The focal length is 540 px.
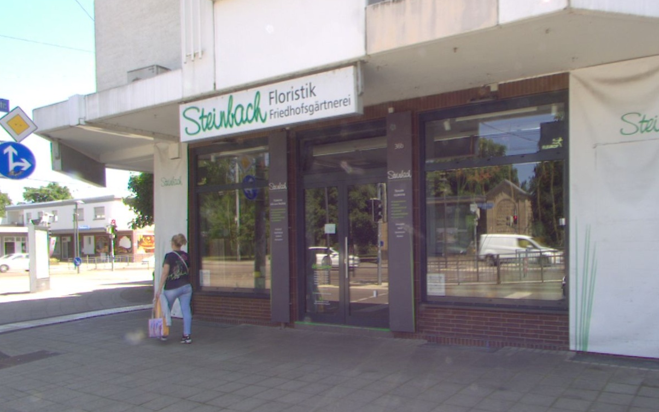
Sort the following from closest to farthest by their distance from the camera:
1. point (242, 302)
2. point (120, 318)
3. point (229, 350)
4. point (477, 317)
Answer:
point (477, 317)
point (229, 350)
point (242, 302)
point (120, 318)

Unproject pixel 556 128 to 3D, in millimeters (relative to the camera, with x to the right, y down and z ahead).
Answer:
(2774, -925, 6358)

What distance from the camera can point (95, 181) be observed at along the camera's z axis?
13.0 meters

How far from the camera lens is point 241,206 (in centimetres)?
1156

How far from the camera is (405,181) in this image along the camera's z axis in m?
7.47

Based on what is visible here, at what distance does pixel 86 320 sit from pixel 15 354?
294 cm

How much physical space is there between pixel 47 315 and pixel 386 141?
8488mm

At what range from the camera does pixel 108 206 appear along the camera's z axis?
2457 inches

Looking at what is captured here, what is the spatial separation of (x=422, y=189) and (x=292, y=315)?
3.00m

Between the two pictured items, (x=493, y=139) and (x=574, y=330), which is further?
(x=493, y=139)

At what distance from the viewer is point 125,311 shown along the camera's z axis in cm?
1235

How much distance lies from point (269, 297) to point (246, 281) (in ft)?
3.24

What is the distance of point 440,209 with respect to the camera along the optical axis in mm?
8127

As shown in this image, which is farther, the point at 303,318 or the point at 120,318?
the point at 120,318

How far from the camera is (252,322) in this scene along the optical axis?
9394 millimetres

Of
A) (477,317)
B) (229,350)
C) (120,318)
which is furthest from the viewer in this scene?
(120,318)

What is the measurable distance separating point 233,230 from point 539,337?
616 centimetres

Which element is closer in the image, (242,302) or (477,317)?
(477,317)

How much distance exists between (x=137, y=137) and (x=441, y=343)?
21.2 ft

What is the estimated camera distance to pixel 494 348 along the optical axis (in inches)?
259

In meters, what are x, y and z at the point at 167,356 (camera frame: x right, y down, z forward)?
(-2.15, 1.95, 7.44)

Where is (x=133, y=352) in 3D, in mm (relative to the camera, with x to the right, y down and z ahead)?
(-2705, 1980, 7788)

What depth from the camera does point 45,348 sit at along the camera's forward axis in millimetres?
8689
